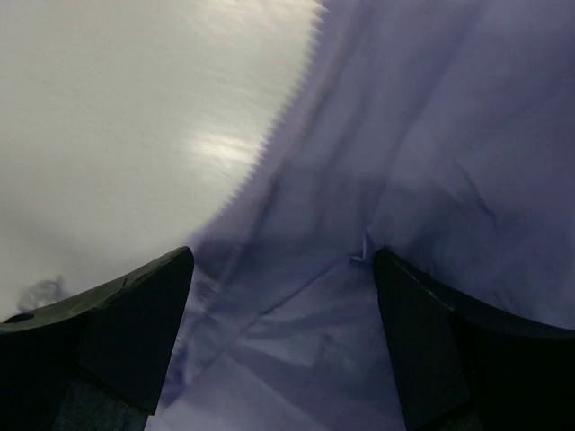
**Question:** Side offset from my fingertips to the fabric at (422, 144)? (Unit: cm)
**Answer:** right by 4.8 cm

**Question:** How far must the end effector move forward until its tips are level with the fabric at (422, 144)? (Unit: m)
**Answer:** approximately 0.013 m

